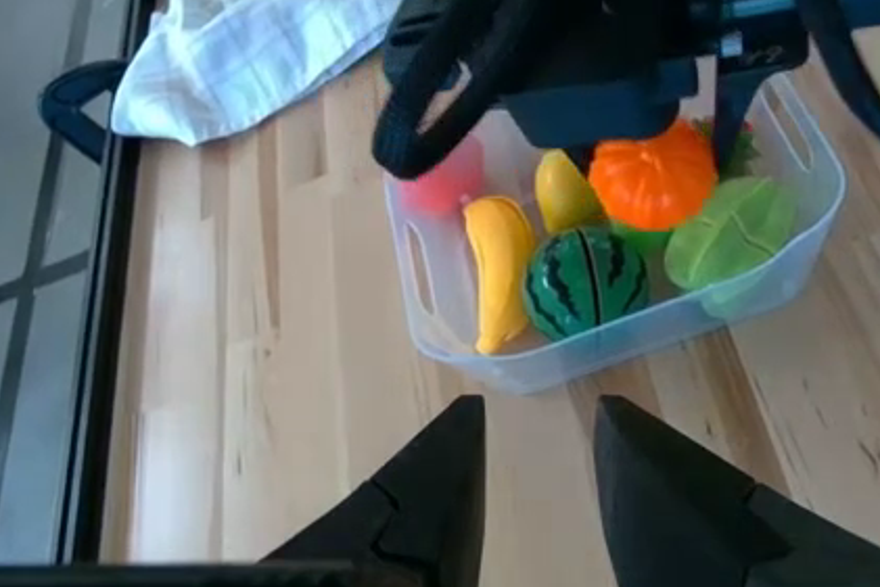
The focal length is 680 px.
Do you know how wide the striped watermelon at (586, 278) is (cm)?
6.1
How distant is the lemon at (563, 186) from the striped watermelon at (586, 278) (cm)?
6.1
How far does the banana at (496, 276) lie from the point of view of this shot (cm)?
35.0
